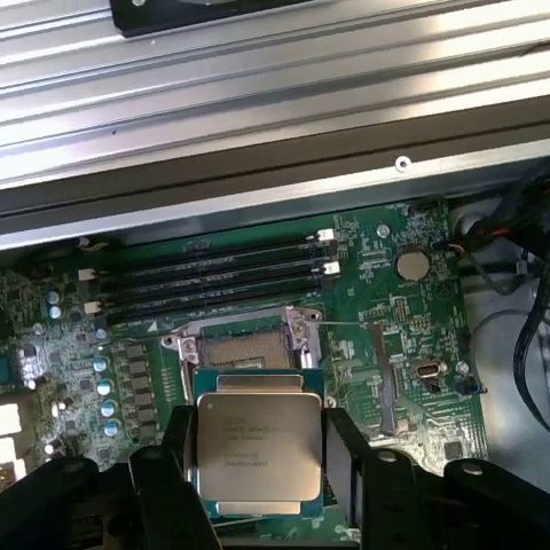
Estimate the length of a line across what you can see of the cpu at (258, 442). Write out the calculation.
Real size ≈ 4.2 cm
Edge pixels: (258, 372), (258, 515)
Apparent size = 515 - 372 = 143 px
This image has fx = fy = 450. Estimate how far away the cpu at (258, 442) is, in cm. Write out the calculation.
Depth = focal length × real size / apparent size = 450 × 4.2 / 143 = 13.2 cm
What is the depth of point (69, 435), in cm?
29.4
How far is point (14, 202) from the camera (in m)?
0.139
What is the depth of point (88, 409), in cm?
29.4
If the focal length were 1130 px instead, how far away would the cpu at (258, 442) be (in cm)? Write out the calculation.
Depth = focal length × real size / apparent size = 1130 × 4.2 / 143 = 33.2 cm
